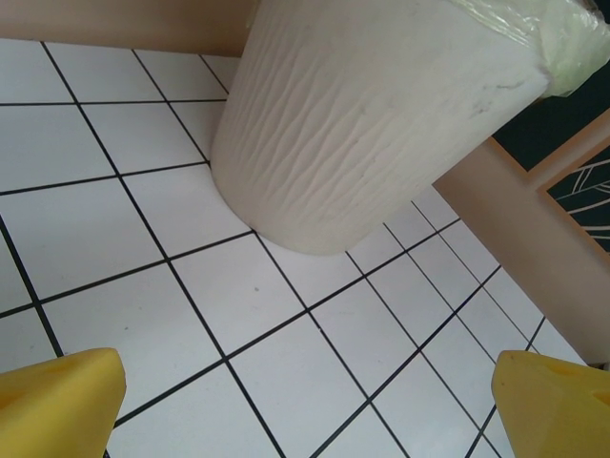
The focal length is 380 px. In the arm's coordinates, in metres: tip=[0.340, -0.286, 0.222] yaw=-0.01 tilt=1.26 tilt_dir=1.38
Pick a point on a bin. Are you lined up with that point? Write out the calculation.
Bin: at (362, 125)
Spot straight below the gripper: below the picture
Error right in the picture ≈ 0.064 m
Error up in the picture ≈ 0.209 m
Picture right, in the arm's axes = (cos(yaw), sin(yaw)) = (cos(-0.01), sin(-0.01)) = (1.000, -0.010)
Picture up, in the arm's axes = (-sin(yaw), cos(yaw)) = (0.010, 1.000)
Move = error right * picture right + error up * picture up = 0.064 * (1.000, -0.010) + 0.209 * (0.010, 1.000) = (0.066, 0.208) m
Goal = tip + move = (0.340, -0.286) + (0.066, 0.208) = (0.406, -0.078) m
Distance to move = sqrt(0.066^2 + 0.208^2) = 0.218 m
Lined up (within 0.02 m)? 0.218 >= 0.02, so no
